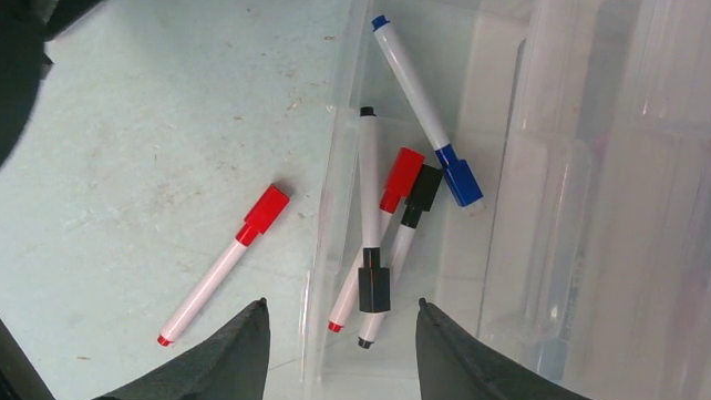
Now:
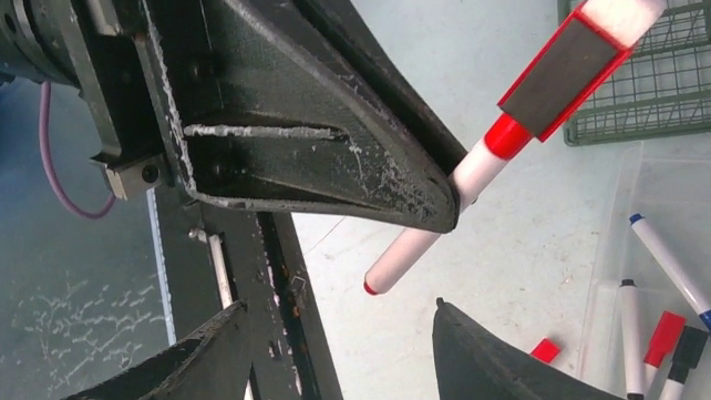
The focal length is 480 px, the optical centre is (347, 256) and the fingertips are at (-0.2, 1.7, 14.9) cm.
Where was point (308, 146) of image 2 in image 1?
out of view
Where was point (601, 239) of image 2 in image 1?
[337, 48]
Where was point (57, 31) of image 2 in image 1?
out of view
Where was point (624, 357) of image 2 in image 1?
[360, 203]
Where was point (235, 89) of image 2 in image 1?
out of view
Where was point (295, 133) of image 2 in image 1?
out of view
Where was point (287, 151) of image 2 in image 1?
out of view
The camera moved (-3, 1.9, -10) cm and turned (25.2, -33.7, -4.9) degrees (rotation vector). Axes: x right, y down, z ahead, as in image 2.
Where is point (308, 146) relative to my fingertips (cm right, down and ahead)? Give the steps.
Match in image 1: out of view, so can't triangulate
Depth ~ 13.5 cm
Right of the camera = (x - centre x) * depth / focal length = (308 - 347) * 13.5 / 480 = -1.1 cm
Down from the camera = (y - centre y) * depth / focal length = (146 - 256) * 13.5 / 480 = -3.1 cm
From the fingertips = (right, down, depth) - fingertips = (-1.1, -3.1, 13.5) - (-0.2, 1.7, 14.9) = (-0.9, -4.8, -1.4) cm
Between the fingers? no
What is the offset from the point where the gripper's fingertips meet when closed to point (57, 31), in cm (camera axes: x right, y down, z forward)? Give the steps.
Match in image 1: out of view, so can't triangulate
Depth ~ 14.7 cm
Right of the camera ~ -9.0 cm
Down from the camera ~ -7.0 cm
From the fingertips = (right, down, depth) - fingertips = (-9.0, -7.0, 14.7) - (-0.2, 1.7, 14.9) = (-8.8, -8.7, -0.2) cm
Between the fingers? no
